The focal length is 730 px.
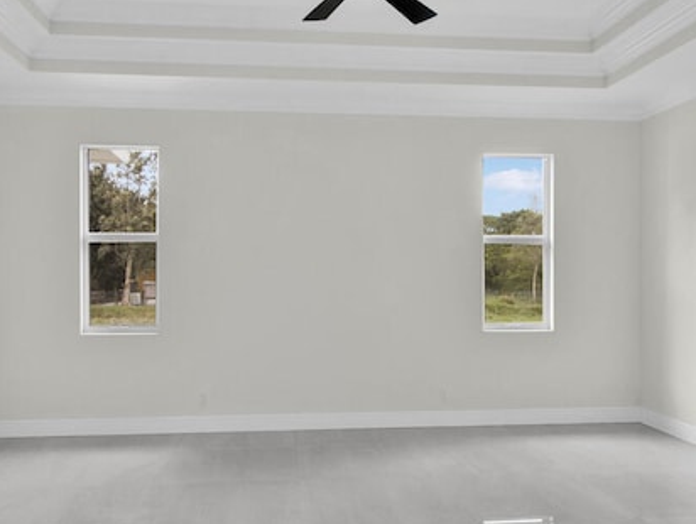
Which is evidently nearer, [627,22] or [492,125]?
[627,22]

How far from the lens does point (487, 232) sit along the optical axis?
259 inches

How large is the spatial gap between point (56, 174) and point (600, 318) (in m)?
4.85

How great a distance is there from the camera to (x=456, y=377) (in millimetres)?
6363

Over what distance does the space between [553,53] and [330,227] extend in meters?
2.24

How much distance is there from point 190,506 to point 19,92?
12.4ft

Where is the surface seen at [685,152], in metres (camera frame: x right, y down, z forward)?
(2.71, -0.87, 5.94)

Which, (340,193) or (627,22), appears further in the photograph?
(340,193)

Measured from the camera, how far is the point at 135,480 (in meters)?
4.58

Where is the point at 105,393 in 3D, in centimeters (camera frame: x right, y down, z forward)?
(-202, 109, 598)

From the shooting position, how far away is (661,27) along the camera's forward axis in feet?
16.7

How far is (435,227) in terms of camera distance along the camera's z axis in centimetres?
641

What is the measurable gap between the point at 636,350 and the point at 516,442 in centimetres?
164

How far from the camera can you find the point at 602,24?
5.57 meters

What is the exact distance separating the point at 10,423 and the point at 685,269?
5632 millimetres

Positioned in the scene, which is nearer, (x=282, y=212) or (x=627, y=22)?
(x=627, y=22)

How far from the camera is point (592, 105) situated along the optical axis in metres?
6.52

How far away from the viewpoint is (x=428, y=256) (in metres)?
6.38

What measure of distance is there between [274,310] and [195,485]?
2.02 metres

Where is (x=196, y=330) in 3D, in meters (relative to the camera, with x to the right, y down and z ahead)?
(-1.27, 0.58, 6.10)

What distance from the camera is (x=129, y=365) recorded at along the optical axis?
602 centimetres
